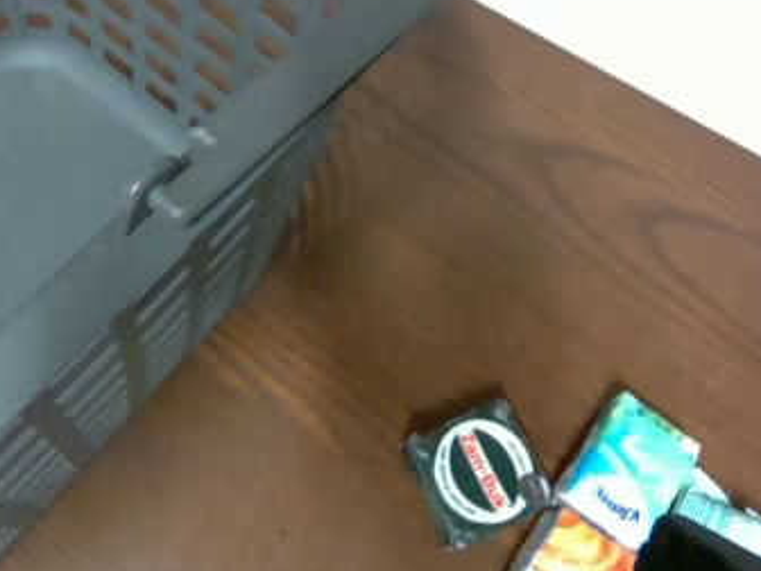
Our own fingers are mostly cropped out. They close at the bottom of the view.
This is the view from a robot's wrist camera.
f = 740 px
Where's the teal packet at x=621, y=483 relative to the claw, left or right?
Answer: right
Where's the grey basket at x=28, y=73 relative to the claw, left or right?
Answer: left
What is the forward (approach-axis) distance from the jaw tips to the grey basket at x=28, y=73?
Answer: about 412 mm
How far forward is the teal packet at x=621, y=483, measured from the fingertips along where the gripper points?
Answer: about 242 mm
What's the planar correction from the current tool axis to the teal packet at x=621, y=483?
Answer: 186 mm to the right, 192 mm down
